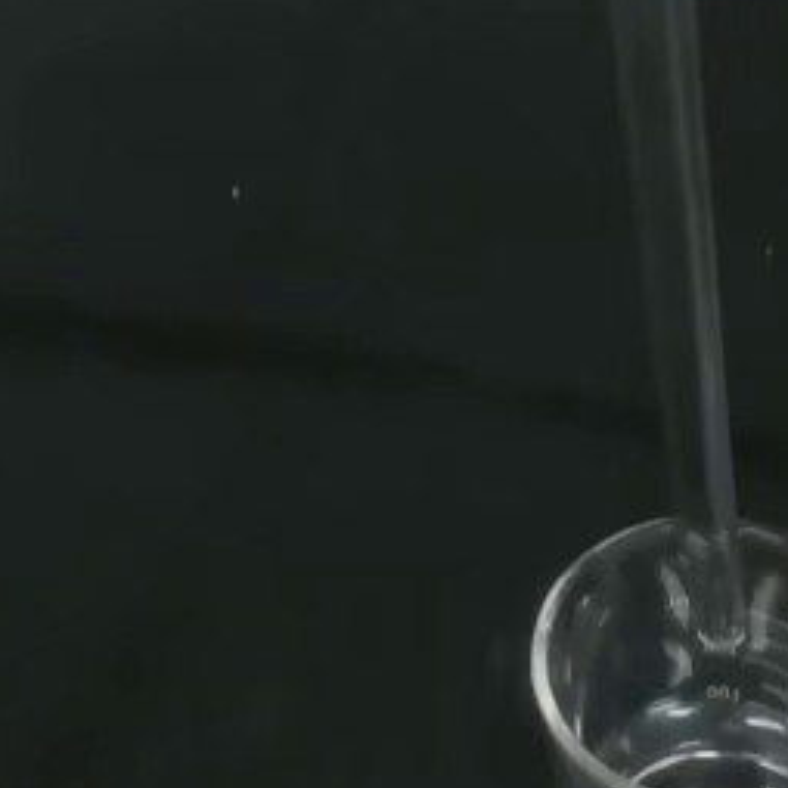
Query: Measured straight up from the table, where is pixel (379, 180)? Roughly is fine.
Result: Roughly 0.00 metres
